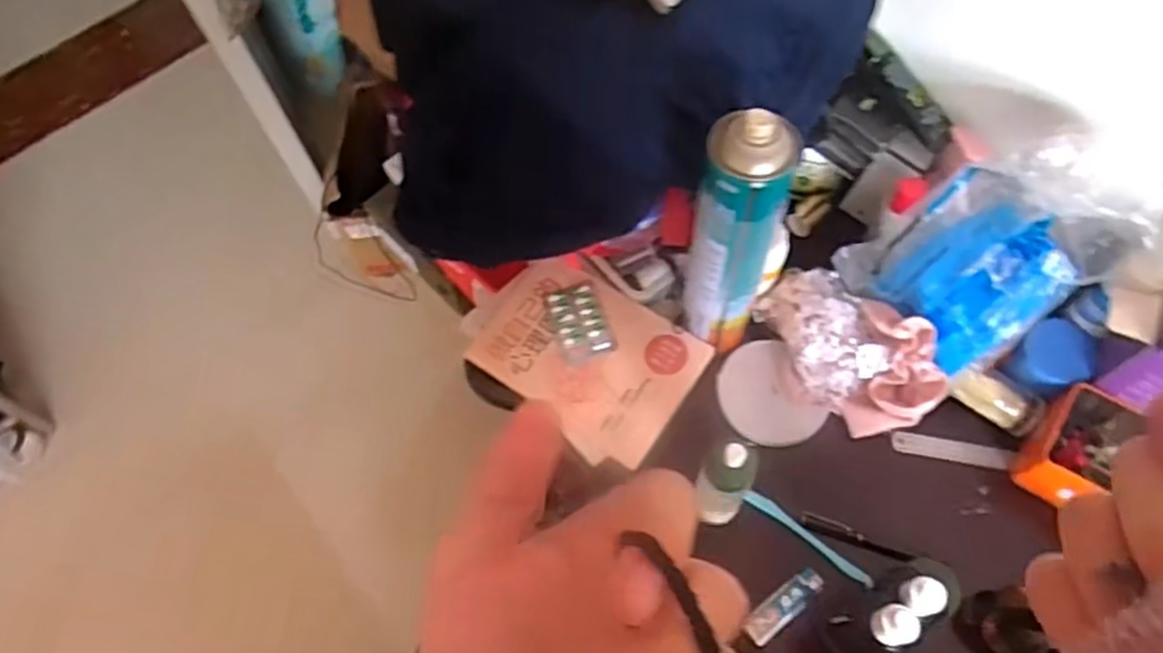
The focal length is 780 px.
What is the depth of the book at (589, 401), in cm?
78.4
